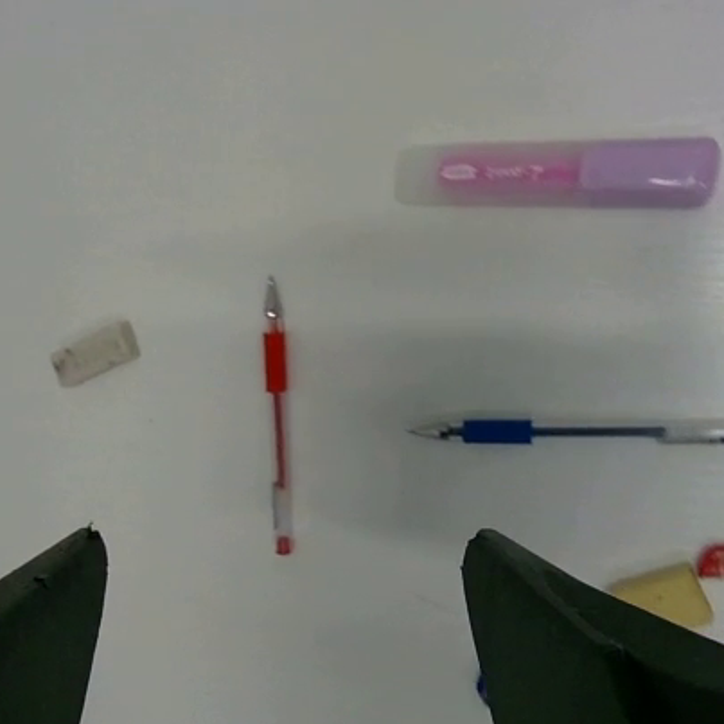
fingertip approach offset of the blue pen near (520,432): 116 millimetres.
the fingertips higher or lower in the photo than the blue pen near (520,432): Lower.
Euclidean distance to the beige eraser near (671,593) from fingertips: 204 millimetres.
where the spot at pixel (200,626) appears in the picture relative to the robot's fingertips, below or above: Below.
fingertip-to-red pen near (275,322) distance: 208 millimetres.
